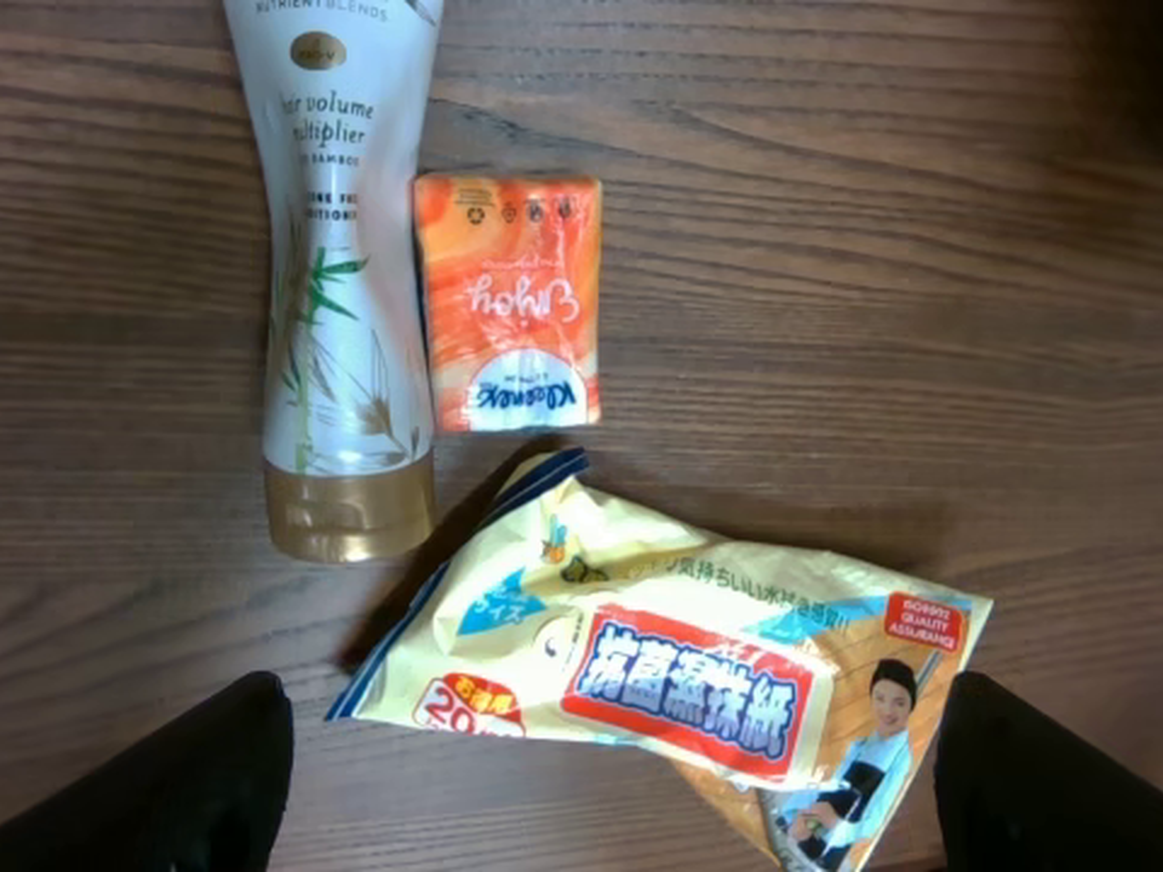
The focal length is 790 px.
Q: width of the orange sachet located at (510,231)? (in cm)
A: approximately 5 cm
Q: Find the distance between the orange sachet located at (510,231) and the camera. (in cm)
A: approximately 22 cm
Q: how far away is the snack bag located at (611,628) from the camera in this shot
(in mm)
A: approximately 271 mm
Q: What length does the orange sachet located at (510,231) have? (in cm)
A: approximately 7 cm
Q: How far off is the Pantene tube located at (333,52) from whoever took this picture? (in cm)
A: approximately 17 cm
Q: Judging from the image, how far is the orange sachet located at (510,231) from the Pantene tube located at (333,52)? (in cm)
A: approximately 6 cm
